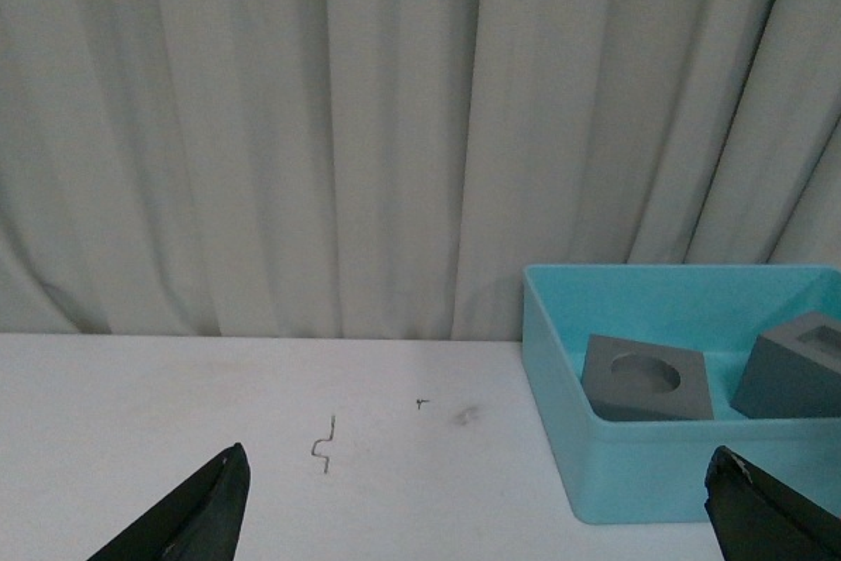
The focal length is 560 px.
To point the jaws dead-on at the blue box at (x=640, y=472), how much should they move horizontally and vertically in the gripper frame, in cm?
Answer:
right 14.3 and down 20.0
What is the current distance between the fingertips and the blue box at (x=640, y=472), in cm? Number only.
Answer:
31.8
